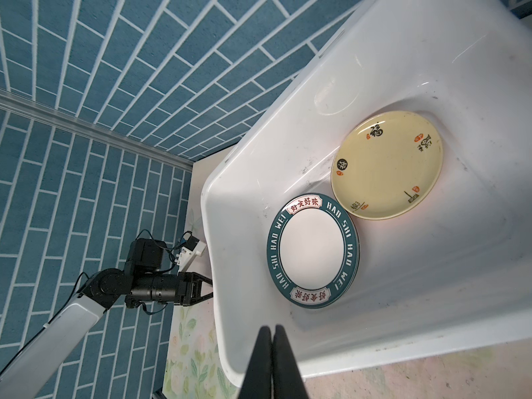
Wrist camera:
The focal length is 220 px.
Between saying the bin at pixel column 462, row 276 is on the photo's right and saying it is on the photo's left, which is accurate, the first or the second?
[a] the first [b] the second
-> [a] the first
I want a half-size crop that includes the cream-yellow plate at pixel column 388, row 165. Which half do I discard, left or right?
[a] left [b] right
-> [a] left
